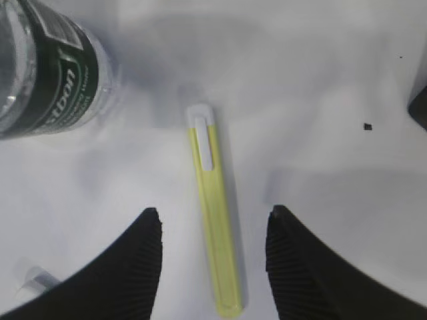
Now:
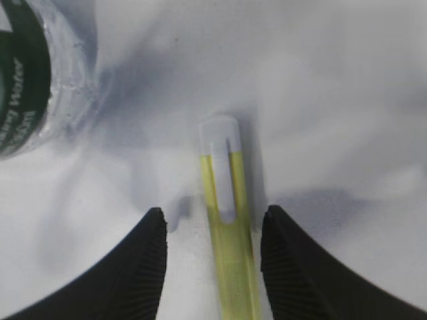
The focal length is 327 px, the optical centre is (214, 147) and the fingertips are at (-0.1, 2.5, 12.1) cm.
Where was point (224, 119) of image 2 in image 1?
[203, 105]
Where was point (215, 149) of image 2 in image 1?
[198, 123]
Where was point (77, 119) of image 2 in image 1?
[105, 110]
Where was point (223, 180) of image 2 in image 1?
[204, 142]
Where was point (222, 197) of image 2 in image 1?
[203, 154]
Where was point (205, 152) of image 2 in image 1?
[191, 126]
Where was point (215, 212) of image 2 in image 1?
[199, 166]
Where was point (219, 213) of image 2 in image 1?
[202, 165]
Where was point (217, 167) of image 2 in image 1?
[199, 134]
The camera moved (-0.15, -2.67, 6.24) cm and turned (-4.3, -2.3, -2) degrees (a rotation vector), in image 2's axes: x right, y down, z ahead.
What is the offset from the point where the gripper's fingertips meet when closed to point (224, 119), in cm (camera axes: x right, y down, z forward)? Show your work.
Match in image 1: (203, 105)
Lens distortion: small
With the camera's turn undone = (203, 105) rotated by (4.3, 2.3, 2) degrees = (218, 80)
Parallax in y = 80 - 119 = -39 px
Pixels from centre = 80 - 147 = -67 px
Depth = (focal length × move down - pixels from centre × move ahead) / parallax = (327 × (-2.67) - (-67) × 6.24) / (-39) = (-873.09 - (-418.08)) / (-39) = -455.01 / (-39) = 11.7 cm
Right of the camera = (x - centre x) × depth / focal length = (224 - 214) × 11.7 / 327 = 0.4 cm
Down from the camera = (y - centre y) × depth / focal length = (119 - 147) × 11.7 / 327 = -1.0 cm
From the fingertips = (right, down, depth) - fingertips = (0.4, -1.0, 11.7) - (-0.1, 2.5, 12.1) = (0.5, -3.5, -0.4) cm
Between the fingers? no
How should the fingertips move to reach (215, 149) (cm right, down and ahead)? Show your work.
Match in image 1: (198, 123)
Lens distortion: small
With the camera's turn undone = (198, 123) rotated by (4.3, 2.3, 2) degrees = (212, 98)
Parallax in y = 98 - 149 = -51 px
Pixels from centre = 98 - 147 = -49 px
Depth = (focal length × move down - pixels from centre × move ahead) / parallax = (327 × (-2.67) - (-49) × 6.24) / (-51) = (-873.09 - (-305.76)) / (-51) = -567.33 / (-51) = 11.1 cm
Right of the camera = (x - centre x) × depth / focal length = (215 - 214) × 11.1 / 327 = 0.0 cm
Down from the camera = (y - centre y) × depth / focal length = (149 - 147) × 11.1 / 327 = 0.1 cm
From the fingertips = (right, down, depth) - fingertips = (0.0, 0.1, 11.1) - (-0.1, 2.5, 12.1) = (0.1, -2.4, -1.0) cm
Between the fingers? no
